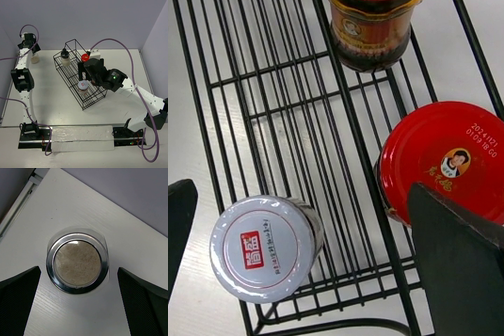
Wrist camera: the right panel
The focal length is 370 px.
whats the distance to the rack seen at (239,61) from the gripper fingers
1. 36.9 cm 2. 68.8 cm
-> 1
